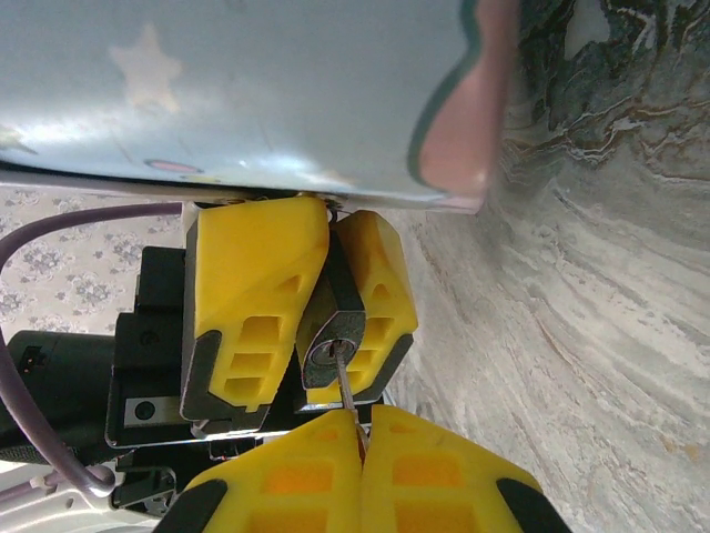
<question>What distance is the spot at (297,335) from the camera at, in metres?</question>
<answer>~0.112 metres</answer>
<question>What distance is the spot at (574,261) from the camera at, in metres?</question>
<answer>~0.154 metres</answer>
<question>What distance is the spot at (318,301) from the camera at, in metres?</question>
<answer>~0.105 metres</answer>
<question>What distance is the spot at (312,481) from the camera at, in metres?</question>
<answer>~0.068 metres</answer>
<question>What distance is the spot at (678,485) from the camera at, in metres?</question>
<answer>~0.119 metres</answer>
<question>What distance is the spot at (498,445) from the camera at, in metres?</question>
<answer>~0.235 metres</answer>
